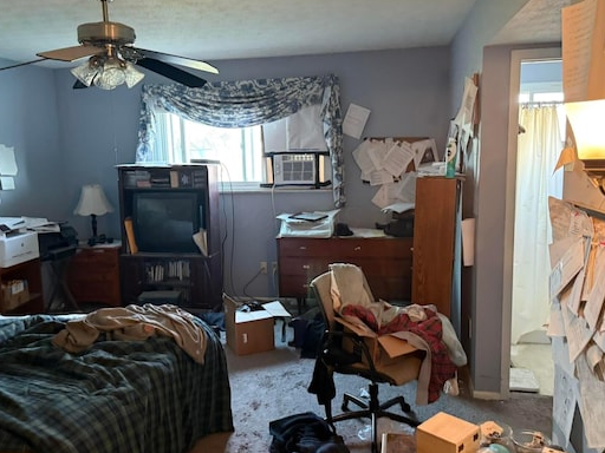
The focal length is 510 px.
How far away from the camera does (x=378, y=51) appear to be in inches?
176

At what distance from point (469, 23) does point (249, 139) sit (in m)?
2.32

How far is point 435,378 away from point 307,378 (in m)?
1.03

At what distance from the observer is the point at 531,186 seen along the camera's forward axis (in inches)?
150

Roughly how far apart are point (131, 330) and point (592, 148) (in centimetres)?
216

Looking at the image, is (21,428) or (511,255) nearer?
(21,428)

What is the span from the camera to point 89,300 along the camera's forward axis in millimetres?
4725

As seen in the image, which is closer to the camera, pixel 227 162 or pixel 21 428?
pixel 21 428

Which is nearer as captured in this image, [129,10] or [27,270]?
[129,10]

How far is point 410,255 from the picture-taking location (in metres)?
4.18

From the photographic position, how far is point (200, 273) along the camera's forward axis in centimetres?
464

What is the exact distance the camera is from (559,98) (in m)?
3.85

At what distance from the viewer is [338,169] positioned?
181 inches

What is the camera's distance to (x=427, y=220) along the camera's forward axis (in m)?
3.20

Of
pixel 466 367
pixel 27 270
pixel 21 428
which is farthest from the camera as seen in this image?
pixel 27 270

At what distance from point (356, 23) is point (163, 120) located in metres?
2.32

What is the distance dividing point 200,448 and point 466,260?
6.05ft

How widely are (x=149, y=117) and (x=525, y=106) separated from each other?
3.27 meters

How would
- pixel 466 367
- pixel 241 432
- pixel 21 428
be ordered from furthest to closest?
1. pixel 466 367
2. pixel 241 432
3. pixel 21 428

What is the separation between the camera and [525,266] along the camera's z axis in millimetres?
3870

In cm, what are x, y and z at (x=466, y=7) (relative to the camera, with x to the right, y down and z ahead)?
(101, -135, 313)

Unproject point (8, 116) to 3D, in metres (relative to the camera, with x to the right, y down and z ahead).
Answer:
(-2.63, -0.99, 4.42)

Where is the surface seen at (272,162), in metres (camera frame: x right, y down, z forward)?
(-0.29, -0.61, 4.78)
